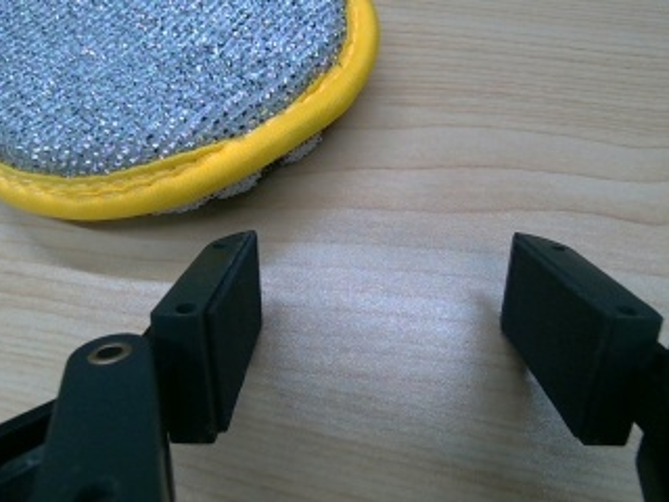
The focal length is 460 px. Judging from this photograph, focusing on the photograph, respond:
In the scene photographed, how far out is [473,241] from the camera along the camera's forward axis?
0.391ft

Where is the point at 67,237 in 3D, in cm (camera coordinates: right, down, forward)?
(-7.1, -0.4, 12.2)

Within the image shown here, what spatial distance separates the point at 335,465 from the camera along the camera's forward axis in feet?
0.310

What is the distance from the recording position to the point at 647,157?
0.432 feet

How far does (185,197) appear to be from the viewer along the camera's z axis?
105 mm

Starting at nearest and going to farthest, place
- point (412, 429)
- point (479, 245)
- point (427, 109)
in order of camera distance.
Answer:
point (412, 429), point (479, 245), point (427, 109)

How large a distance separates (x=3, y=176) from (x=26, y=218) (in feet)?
0.053

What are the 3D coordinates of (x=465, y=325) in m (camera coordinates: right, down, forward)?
(0.031, 0.018, 0.108)

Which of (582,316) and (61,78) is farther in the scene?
(61,78)

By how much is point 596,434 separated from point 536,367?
0.015 metres

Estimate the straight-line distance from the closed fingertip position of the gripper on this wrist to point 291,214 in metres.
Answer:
0.031

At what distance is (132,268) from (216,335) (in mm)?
61

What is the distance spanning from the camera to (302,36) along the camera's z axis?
0.372 feet

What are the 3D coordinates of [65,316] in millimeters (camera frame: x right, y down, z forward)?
(-65, 16, 111)

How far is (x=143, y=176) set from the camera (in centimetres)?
10.4

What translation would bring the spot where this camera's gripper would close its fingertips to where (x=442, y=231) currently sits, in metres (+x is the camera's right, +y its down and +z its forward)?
(0.017, -0.012, 0.009)

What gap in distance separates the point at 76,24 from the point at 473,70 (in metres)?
0.117

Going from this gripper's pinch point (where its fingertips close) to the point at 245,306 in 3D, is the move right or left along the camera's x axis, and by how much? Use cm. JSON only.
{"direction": "left", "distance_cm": 2.8}

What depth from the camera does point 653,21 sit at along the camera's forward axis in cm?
16.2

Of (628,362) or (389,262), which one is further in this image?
(389,262)

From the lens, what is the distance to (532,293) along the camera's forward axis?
8.3cm

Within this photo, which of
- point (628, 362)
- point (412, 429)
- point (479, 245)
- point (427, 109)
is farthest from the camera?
point (427, 109)

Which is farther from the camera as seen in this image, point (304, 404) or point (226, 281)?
point (304, 404)

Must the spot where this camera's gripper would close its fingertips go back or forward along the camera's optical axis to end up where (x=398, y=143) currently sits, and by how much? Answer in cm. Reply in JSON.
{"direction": "forward", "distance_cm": 2.3}

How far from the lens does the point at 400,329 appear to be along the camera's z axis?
108 mm

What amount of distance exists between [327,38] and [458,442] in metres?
0.101
